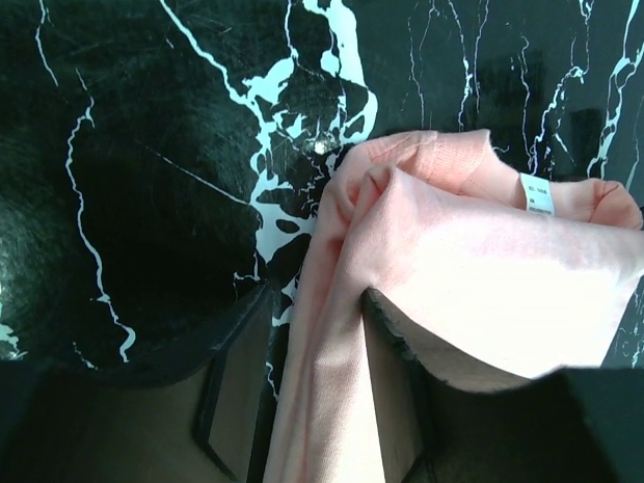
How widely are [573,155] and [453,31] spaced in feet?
0.394

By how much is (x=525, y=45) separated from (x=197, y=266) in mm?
177

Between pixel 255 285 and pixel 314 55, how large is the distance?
83 millimetres

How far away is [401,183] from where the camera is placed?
0.140 meters

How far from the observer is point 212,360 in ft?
0.263

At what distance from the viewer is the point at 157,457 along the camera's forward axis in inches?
2.38

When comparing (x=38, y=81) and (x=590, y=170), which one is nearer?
(x=38, y=81)

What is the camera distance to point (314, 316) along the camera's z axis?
150 mm

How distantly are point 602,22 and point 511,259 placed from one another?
14.7 centimetres

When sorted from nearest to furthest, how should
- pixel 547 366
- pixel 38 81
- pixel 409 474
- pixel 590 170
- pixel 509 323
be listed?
pixel 409 474 → pixel 38 81 → pixel 509 323 → pixel 547 366 → pixel 590 170

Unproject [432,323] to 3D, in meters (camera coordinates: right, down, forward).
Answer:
(0.046, 0.034, 0.168)

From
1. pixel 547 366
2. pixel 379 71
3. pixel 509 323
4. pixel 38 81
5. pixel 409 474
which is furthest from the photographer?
pixel 547 366

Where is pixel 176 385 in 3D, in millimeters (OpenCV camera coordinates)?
(-22, 22, 60)

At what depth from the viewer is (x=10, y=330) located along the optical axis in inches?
4.47

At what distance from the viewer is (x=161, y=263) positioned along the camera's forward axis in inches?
5.12

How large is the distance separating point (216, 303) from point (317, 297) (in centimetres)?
3.6

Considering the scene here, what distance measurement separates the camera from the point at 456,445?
57 mm

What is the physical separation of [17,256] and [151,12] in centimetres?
7.6

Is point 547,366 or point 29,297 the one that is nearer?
point 29,297

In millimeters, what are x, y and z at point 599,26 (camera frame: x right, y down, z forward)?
(147, -114, 213)

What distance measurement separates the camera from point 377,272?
14.4 centimetres

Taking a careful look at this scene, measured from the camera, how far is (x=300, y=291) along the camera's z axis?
154mm

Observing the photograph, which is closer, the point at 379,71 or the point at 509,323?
the point at 379,71
